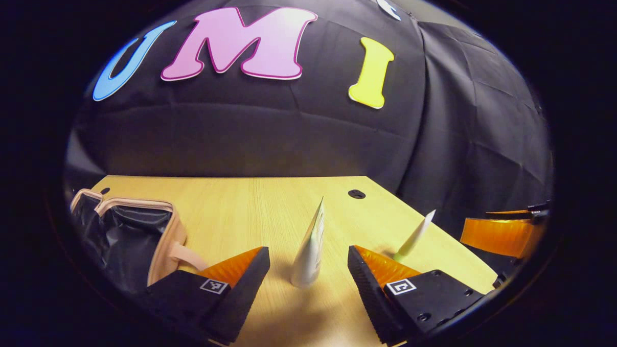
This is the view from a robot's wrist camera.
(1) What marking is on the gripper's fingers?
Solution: Black and white square markers
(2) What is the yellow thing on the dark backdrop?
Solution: A letter I
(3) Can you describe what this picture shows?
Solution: A fisheye view from a gripper over a light wooden table with two upright tubes and an open bag with a dark inside, in front of a black cloth hung with colourful letters.
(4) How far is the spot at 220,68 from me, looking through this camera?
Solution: 0.258 metres
